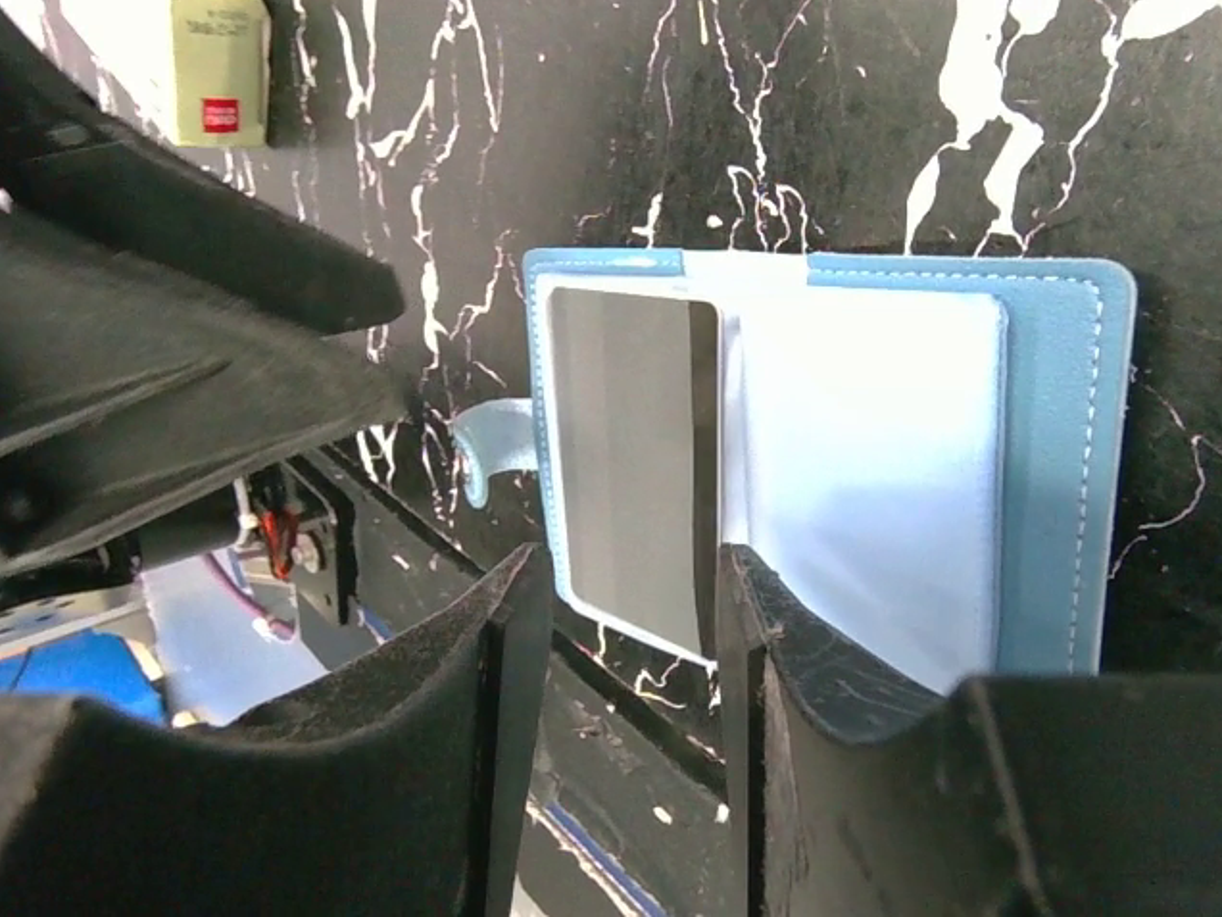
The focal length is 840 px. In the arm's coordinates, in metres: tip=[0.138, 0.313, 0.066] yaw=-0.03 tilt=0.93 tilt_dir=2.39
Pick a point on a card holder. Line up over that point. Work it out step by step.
Card holder: pixel (1026, 521)
Going straight down, the gripper lands at: (769, 505)
Gap right in the picture ≈ 0.052 m
Gap up in the picture ≈ 0.010 m
Picture right, in the arm's axes = (cos(yaw), sin(yaw)) = (cos(-0.03), sin(-0.03)) = (1.000, -0.030)
Picture up, in the arm's axes = (-sin(yaw), cos(yaw)) = (0.030, 1.000)
Move = gap right × picture right + gap up × picture up = 0.052 × (1.000, -0.030) + 0.010 × (0.030, 1.000) = (0.052, 0.008) m
Goal = tip + move = (0.138, 0.313) + (0.052, 0.008) = (0.190, 0.321) m
Length of the move = √(0.052² + 0.008²) = 0.053 m
Lined up to begin with (within 0.02 m)? 0.053 ≥ 0.02, so no
